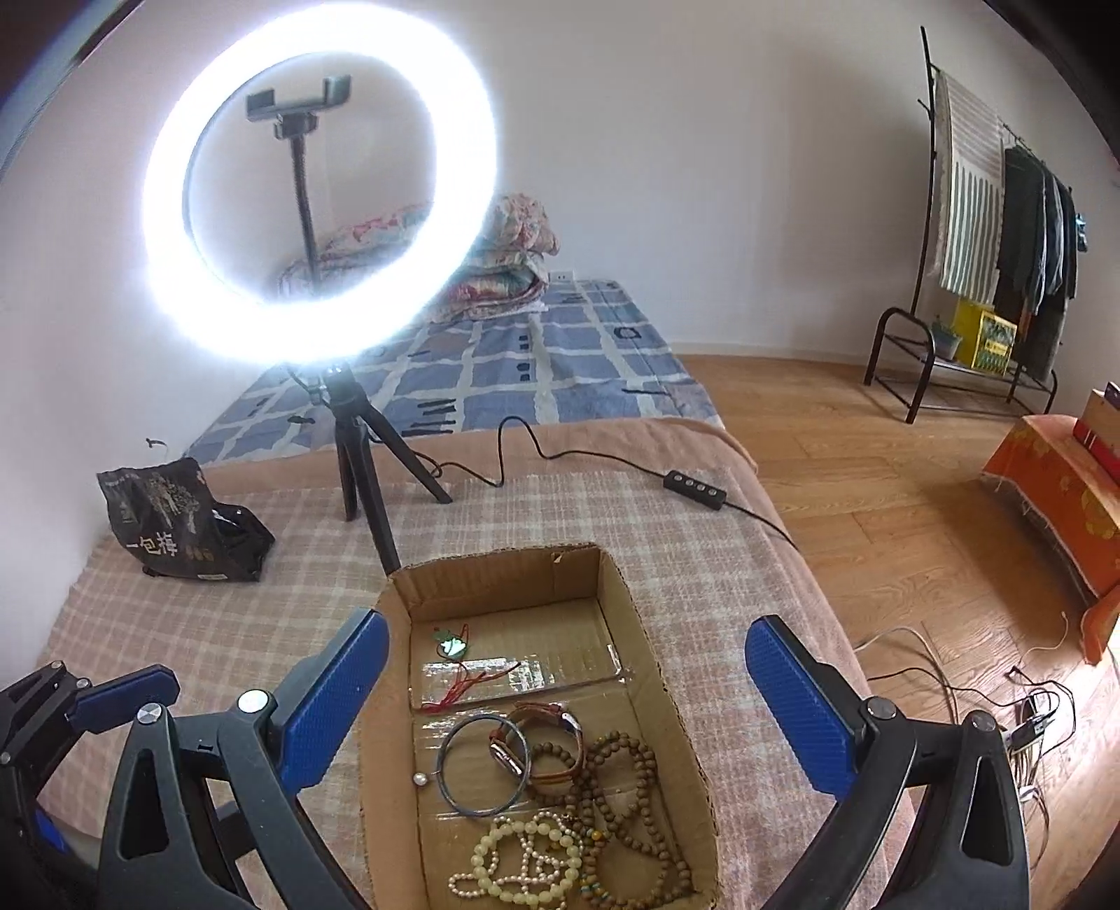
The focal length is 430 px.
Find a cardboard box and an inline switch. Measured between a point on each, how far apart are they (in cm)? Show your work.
Cardboard box: at (491, 582), depth ≈ 31.8 cm
Inline switch: at (694, 485), depth ≈ 44.3 cm
Offset across the image ≈ 20.7 cm
Depth offset = 44.3 - 31.8 = 12.5 cm
Distance = √(offset across the image² + depth offset²) = √(20.7² + 12.5²) = 24.2 cm
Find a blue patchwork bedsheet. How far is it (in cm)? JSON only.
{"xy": [547, 351], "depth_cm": 83.5}
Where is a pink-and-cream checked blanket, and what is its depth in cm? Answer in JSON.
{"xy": [211, 631], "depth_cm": 30.3}
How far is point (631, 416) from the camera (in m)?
0.611
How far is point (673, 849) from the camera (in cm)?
18.1
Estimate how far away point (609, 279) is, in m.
1.445
